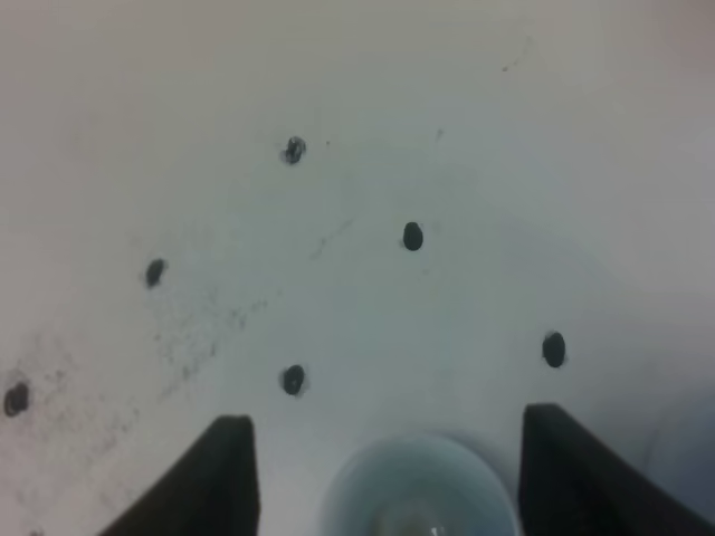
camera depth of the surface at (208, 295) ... 26.5 cm
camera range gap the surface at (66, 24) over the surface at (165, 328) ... 5.8 cm
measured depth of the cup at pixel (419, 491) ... 22.1 cm
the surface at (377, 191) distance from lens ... 27.7 cm
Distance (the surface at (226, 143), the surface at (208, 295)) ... 6.9 cm
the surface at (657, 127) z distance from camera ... 28.0 cm
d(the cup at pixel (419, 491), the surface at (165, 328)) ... 11.4 cm
